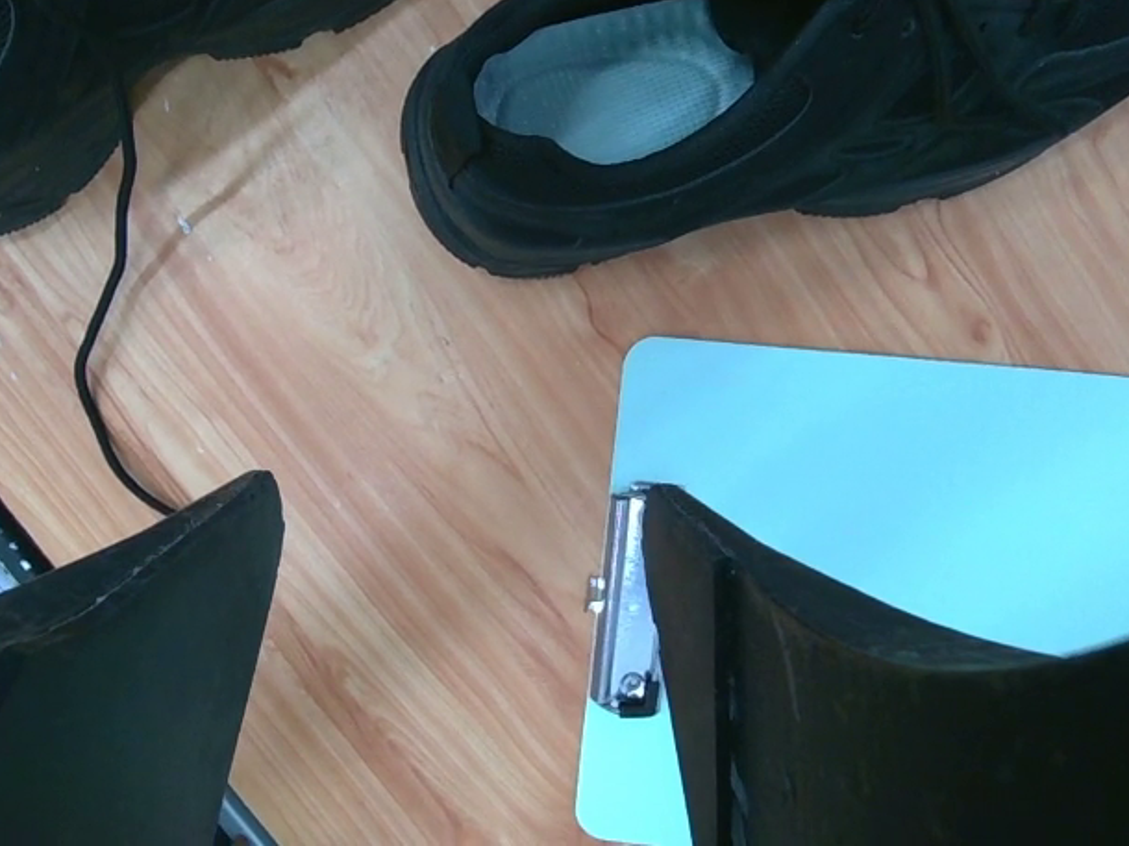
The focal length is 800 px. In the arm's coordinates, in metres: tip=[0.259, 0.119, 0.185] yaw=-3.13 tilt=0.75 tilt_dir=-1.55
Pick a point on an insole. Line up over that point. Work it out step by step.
Insole: at (620, 78)
Spot straight below the gripper: (484, 387)
Error right in the picture ~ 0.047 m
Error up in the picture ~ 0.106 m
Picture right, in the arm's axes = (cos(yaw), sin(yaw)) = (cos(-3.13), sin(-3.13)) = (-1.000, -0.012)
Picture up, in the arm's axes = (-sin(yaw), cos(yaw)) = (0.012, -1.000)
Move = error right * picture right + error up * picture up = 0.047 * (-1.000, -0.012) + 0.106 * (0.012, -1.000) = (-0.046, -0.107) m
Goal = tip + move = (0.259, 0.119) + (-0.046, -0.107) = (0.213, 0.012) m
Distance to move = sqrt((-0.046)**2 + (-0.107)**2) = 0.116 m
Lined up already (within 0.02 m)? 0.116 >= 0.02, so no
